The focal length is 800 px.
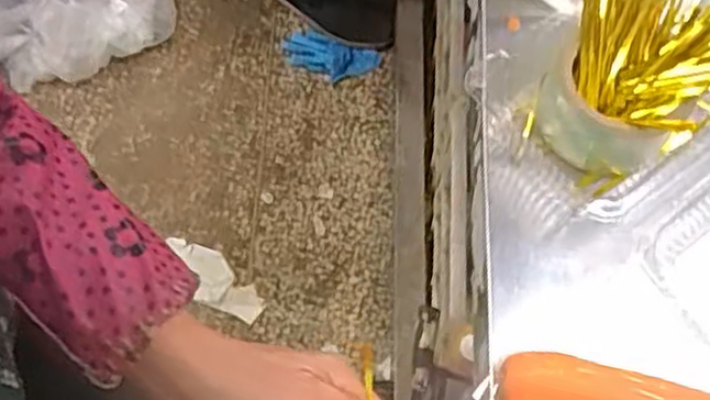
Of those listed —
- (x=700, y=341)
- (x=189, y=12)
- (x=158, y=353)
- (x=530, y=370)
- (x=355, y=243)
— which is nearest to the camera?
(x=158, y=353)

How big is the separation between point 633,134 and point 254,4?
120.0 centimetres

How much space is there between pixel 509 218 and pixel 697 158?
132 mm

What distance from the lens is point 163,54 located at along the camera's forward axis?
61.32 inches

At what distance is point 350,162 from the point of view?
150.1 centimetres

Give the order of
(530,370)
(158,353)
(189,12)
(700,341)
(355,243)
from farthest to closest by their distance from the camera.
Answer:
(189,12) → (355,243) → (700,341) → (530,370) → (158,353)

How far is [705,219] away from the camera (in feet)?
1.80

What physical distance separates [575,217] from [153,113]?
1.11 metres

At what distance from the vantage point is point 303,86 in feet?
5.10

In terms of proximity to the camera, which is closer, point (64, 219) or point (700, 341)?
point (64, 219)

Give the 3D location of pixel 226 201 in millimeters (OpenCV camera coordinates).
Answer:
(-235, 3, 1465)

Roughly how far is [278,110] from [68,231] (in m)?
1.14

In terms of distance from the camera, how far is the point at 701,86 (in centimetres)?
52.2

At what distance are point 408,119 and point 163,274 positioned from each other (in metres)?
1.14

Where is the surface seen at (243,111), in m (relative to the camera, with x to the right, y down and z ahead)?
(-0.215, -0.169, 1.540)

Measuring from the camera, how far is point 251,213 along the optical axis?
146.4 cm

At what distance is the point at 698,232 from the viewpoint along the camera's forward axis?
54.8 centimetres

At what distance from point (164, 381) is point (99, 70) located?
125.4cm

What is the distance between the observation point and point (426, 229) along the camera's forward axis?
4.498ft

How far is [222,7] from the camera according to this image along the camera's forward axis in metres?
1.62

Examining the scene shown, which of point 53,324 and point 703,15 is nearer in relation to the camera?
point 53,324

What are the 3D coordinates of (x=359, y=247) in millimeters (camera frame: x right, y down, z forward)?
(8, 87, 1439)

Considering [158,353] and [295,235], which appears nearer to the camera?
[158,353]
